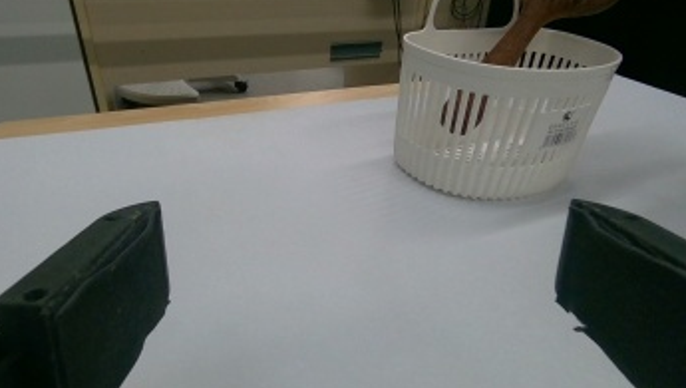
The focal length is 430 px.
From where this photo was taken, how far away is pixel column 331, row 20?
149.7 centimeters.

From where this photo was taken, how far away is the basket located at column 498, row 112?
28.4 centimeters.

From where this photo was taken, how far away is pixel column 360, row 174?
34.8 centimeters.

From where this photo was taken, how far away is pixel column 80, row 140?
36.1 centimeters.

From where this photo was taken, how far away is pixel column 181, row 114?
46.8 centimeters.

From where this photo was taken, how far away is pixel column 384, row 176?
34.9 centimeters.

